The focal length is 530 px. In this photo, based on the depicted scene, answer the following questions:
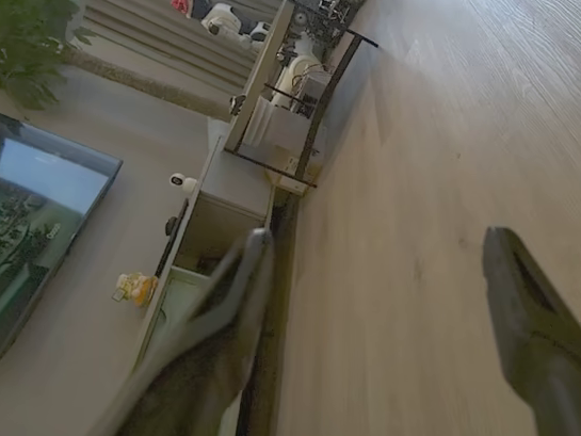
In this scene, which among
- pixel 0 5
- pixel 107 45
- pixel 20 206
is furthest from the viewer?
pixel 107 45

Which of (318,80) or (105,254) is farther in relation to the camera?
(318,80)

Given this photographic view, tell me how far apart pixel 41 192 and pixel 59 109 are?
2.319 feet

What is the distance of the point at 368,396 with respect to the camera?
4.086ft

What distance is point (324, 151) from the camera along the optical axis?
2.65 meters

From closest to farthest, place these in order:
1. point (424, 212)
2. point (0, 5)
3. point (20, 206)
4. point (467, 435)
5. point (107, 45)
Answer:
point (467, 435)
point (424, 212)
point (20, 206)
point (0, 5)
point (107, 45)

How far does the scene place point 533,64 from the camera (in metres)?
0.99

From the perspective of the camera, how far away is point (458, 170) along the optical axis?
1160 millimetres

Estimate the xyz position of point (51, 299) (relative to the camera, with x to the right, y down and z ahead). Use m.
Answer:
(-0.889, 0.298, 2.215)

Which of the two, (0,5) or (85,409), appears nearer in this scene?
(85,409)

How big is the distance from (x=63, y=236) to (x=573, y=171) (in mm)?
2093

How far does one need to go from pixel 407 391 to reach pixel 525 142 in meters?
0.54

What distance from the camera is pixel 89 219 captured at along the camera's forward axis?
2.51 m

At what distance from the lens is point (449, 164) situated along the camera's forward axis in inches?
47.92

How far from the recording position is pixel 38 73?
307.1cm

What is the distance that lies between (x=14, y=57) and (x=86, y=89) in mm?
384

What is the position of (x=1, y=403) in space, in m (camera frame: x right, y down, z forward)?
(-0.903, 0.580, 1.905)

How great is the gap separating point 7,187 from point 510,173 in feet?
7.20

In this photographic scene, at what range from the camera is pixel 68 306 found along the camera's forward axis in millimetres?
2218

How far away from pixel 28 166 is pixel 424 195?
6.493 feet

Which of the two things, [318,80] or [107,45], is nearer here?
[318,80]

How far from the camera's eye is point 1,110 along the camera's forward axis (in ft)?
9.57

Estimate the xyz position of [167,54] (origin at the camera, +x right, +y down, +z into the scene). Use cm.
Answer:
(-85.3, -115.2, 380.8)
